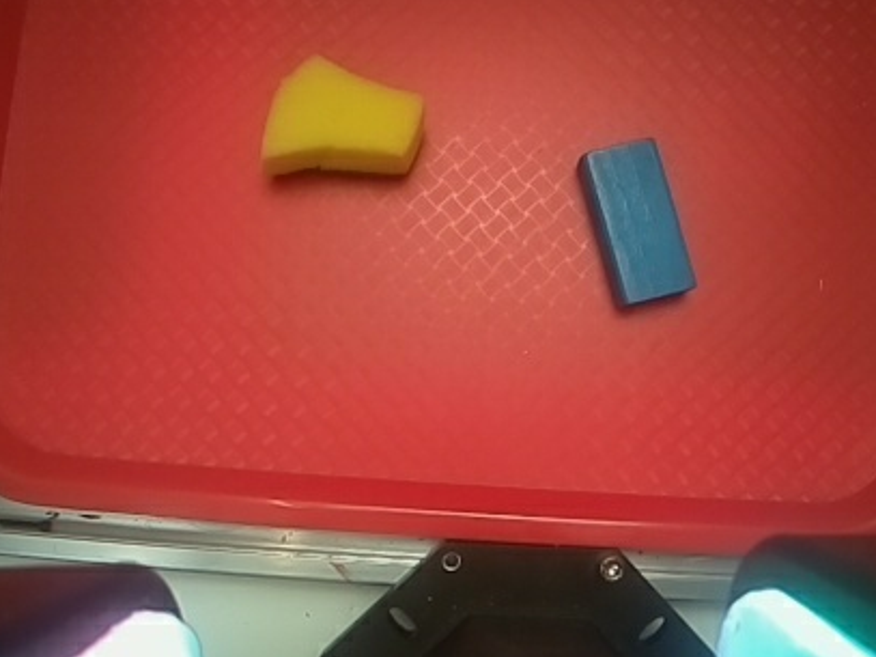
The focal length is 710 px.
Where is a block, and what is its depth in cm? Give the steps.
Position in the image: (636, 220)
Endpoints: (616, 145), (658, 301)
Span in pixels = √((658 − 616)² + (301 − 145)²) = 162 px
Actual span ≈ 6.2 cm
Distance = focal length × actual span ÷ span in pixels = 710 × 6.2 ÷ 162 = 27.2 cm
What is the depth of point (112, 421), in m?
0.281
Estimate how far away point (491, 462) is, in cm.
27.6
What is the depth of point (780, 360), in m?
0.277
